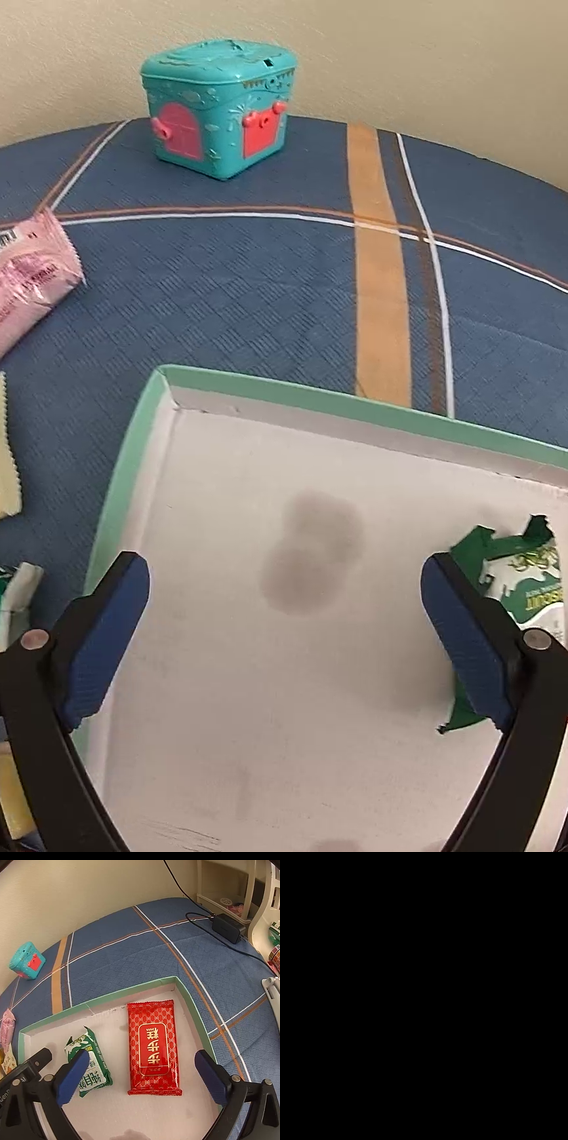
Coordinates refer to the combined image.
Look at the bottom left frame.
Would you say the shallow green-rimmed tray at column 100, row 998 sits under 0.07 m away from the camera? Yes or no?
no

Compute the depth of the black charger at column 228, row 927 in camera coordinates. Answer in meters. Answer in a sentence.
The black charger at column 228, row 927 sits 0.192 m from the camera.

Distance of the red packet at column 153, row 1047 from the lens? Answer in meters. Answer in a sentence.
By my estimate, the red packet at column 153, row 1047 is 0.137 m from the camera.

How far into the scene is the spot at column 125, row 1054, counting from the camera? Answer in meters. Answer in a sentence.
The spot at column 125, row 1054 has a depth from the camera of 0.150 m.

How far is the spot at column 125, row 1054 to the shallow green-rimmed tray at column 100, row 998? Answer in meters. Answer in a sentence.
Between the spot at column 125, row 1054 and the shallow green-rimmed tray at column 100, row 998, the distance is 0.076 m.

